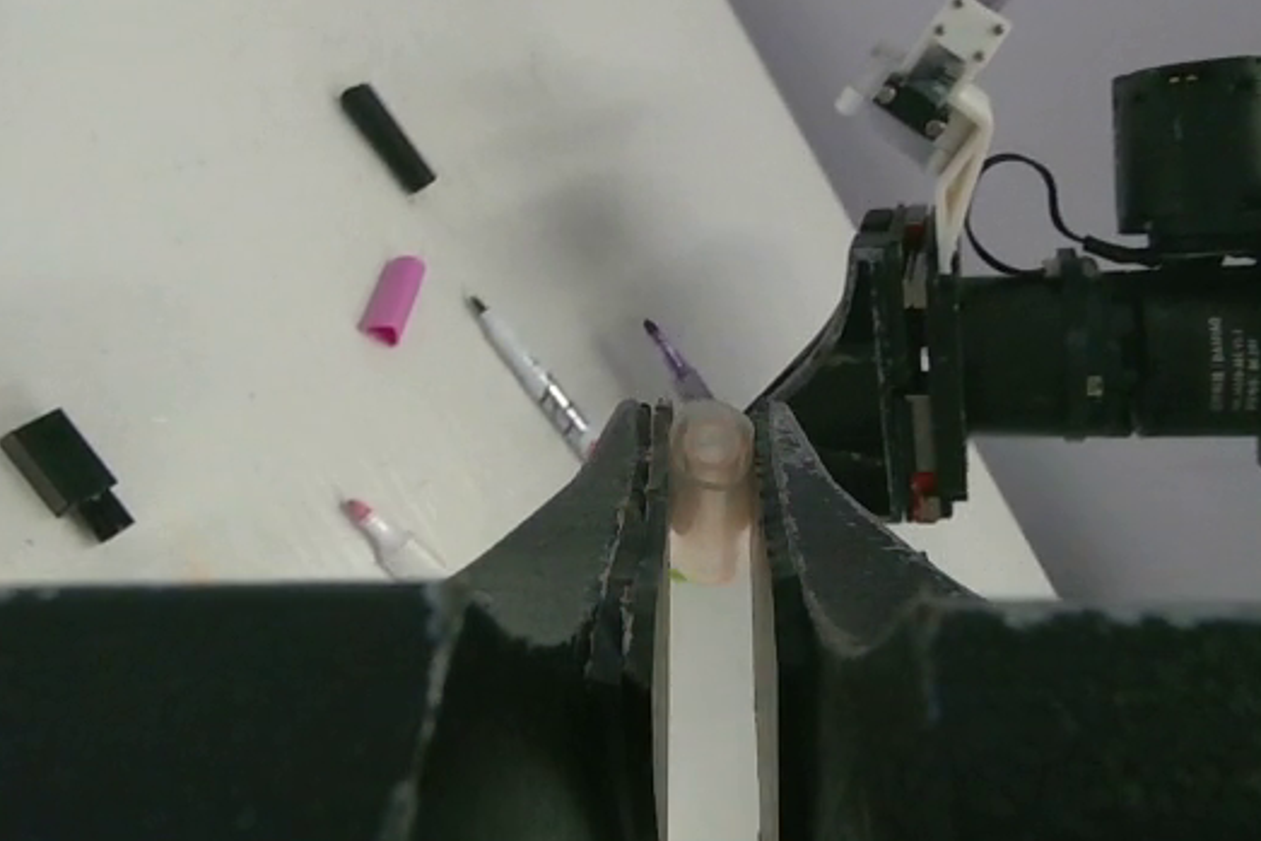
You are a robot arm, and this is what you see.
<question>Along whichever side is longest, how long is the small black block at column 63, row 468? In mm, please.</question>
<answer>Approximately 34 millimetres.</answer>
<question>Tell me how far into the scene the small black block at column 63, row 468 sits, measured from the camera. In mm, please.</question>
<answer>Approximately 222 millimetres.</answer>
